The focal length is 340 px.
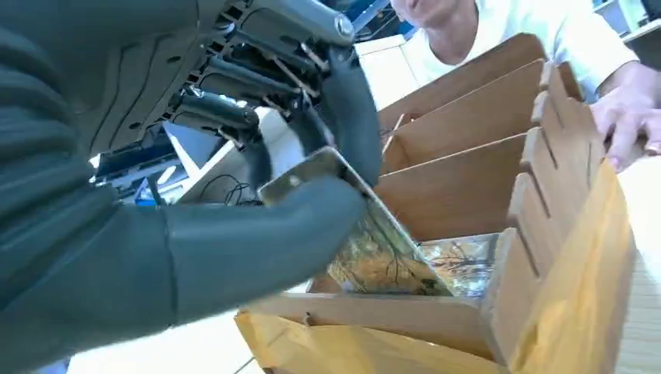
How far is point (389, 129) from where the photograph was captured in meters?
0.25

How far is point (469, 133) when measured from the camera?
0.20 metres

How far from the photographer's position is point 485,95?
184mm

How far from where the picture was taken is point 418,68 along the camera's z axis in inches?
19.78

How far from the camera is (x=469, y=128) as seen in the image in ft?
0.64

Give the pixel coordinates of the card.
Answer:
(375, 238)

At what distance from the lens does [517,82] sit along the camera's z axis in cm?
17.2

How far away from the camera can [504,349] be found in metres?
0.09

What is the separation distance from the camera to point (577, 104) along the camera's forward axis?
0.536 feet
